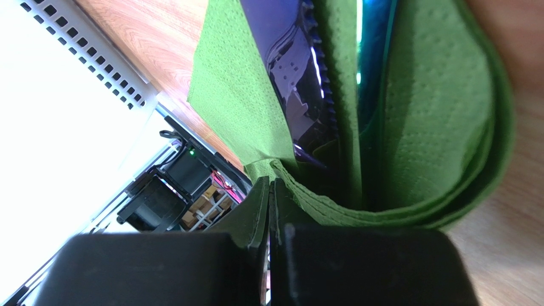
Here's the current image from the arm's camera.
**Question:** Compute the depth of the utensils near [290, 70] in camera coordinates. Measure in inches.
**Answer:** 2.6 in, roughly.

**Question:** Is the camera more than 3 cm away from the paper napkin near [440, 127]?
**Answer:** Yes.

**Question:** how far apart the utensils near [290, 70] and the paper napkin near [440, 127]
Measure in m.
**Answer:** Close to 0.035 m.

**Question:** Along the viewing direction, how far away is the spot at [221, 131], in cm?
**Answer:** Estimated at 17.6 cm.

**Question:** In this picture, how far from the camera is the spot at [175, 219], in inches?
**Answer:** 16.2 in.

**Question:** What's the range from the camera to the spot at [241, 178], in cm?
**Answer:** 38.7 cm.

